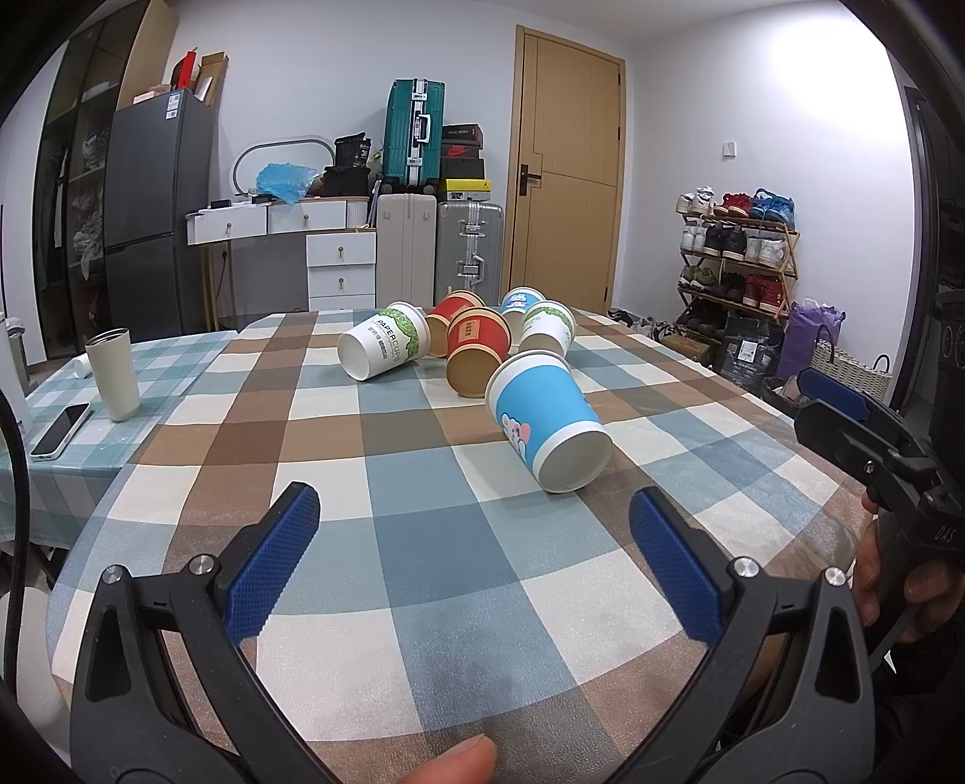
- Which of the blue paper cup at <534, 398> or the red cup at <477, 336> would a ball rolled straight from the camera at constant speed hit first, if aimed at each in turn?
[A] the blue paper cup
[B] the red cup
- A
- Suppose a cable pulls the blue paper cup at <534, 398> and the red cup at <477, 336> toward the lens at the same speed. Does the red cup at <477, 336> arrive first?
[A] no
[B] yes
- A
